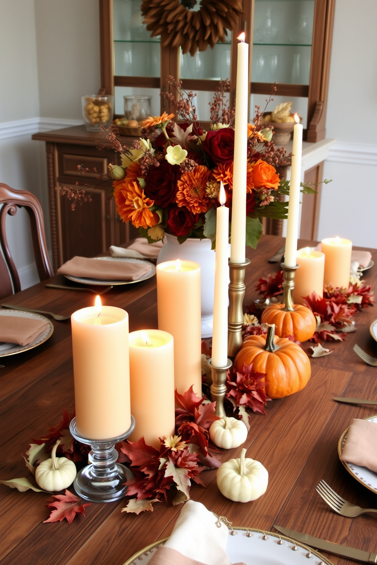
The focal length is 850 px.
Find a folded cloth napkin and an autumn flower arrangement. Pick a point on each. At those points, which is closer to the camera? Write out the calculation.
Folded cloth napkin: pixel (104, 269), depth ~ 216.4 cm
Autumn flower arrangement: pixel (195, 172), depth ~ 168.3 cm
Compare the depths: 168.3 < 216.4
Closer: autumn flower arrangement
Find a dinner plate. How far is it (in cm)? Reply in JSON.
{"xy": [118, 282], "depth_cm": 212.0}
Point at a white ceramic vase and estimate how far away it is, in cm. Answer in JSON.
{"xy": [206, 268], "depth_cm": 181.4}
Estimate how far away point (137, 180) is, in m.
1.743
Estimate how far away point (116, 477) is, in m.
1.373
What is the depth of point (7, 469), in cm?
141.0
